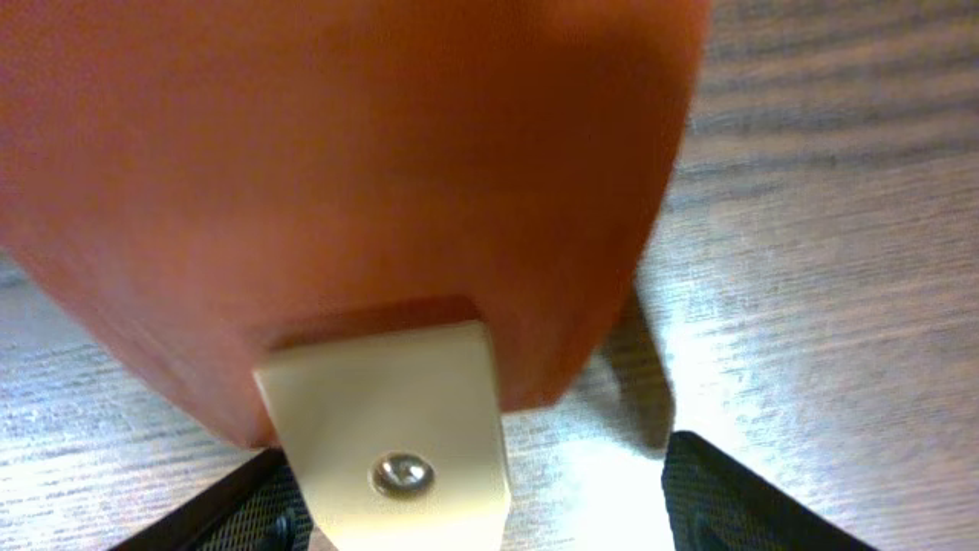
How far off are the gripper fingertips from the tan screwed bracket? Roughly is fine. Spell it out. -> three centimetres
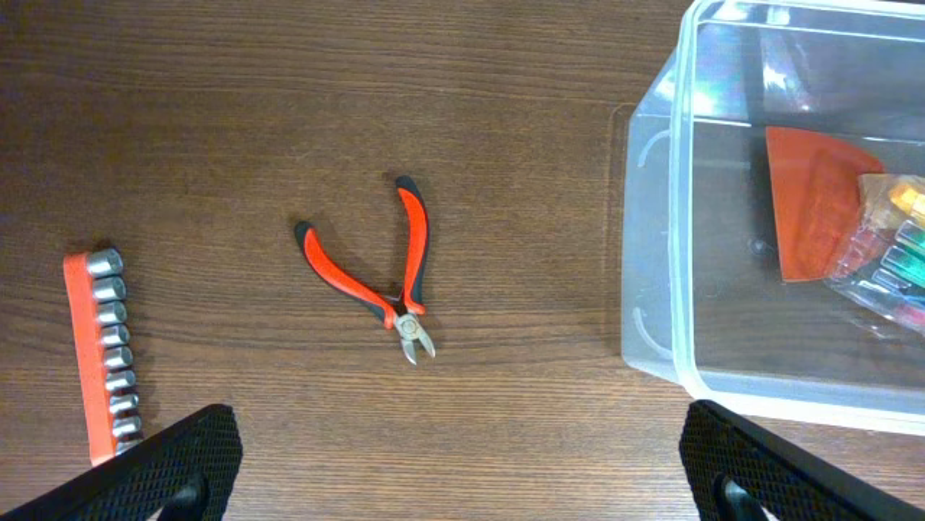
How far off are the gripper fingertips from the orange pliers? Roughly is fine. Spell it out. -> eighteen centimetres
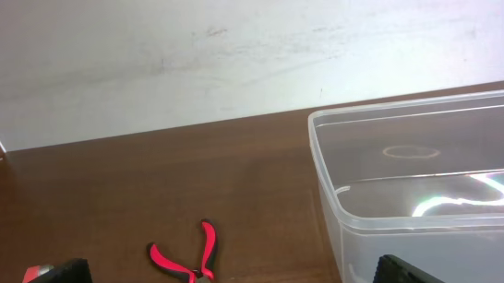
How far off are the gripper fingertips from the container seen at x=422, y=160? Roughly is fine. Spell it out. -> thirty-five centimetres
